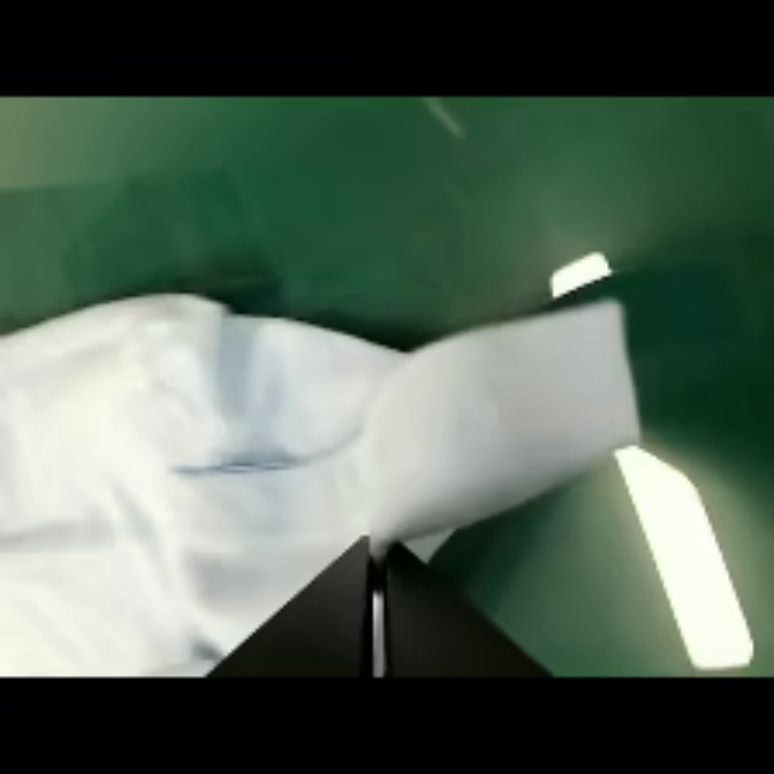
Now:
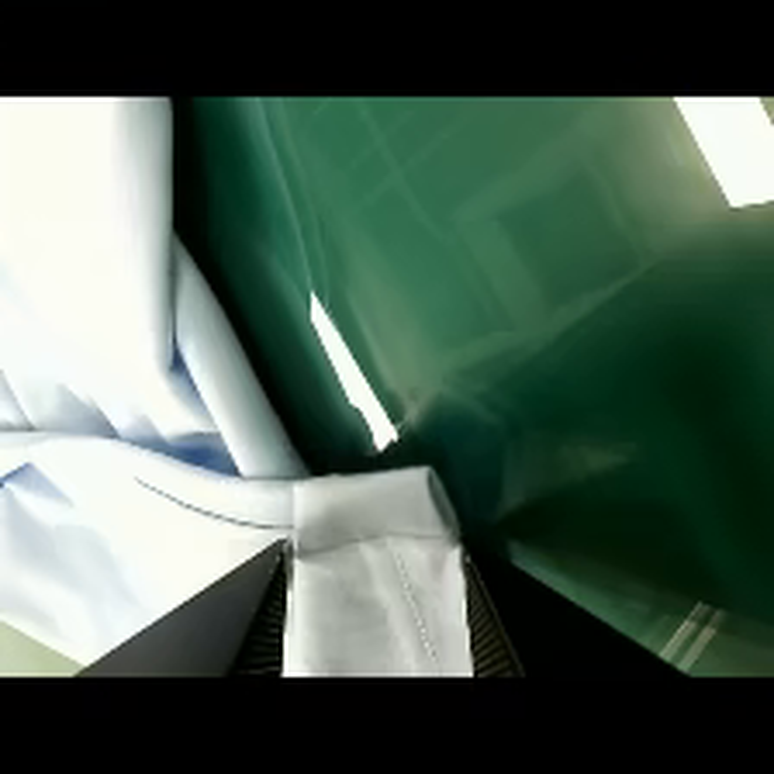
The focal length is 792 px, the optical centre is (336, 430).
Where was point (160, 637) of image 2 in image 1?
on the gripper
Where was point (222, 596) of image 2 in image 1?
on the gripper
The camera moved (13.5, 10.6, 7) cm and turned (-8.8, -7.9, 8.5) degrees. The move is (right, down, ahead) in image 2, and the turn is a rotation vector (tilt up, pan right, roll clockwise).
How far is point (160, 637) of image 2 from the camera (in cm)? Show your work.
Same point in image 1: it moves with the camera, so can't triangulate
Depth by eye ≈ 12.0 cm
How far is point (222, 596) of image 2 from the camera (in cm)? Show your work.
Same point in image 1: it moves with the camera, so can't triangulate
Depth by eye ≈ 13.5 cm
